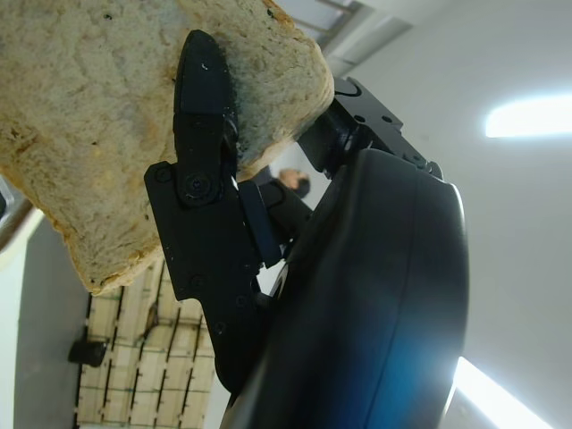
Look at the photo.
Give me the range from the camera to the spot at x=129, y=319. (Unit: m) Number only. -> 2.514
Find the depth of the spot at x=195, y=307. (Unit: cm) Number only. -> 290.9
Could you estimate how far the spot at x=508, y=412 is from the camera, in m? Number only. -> 1.277
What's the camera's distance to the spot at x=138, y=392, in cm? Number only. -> 265.2
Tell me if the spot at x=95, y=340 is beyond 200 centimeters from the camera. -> Yep
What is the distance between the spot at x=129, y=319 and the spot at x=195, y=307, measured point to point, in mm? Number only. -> 641
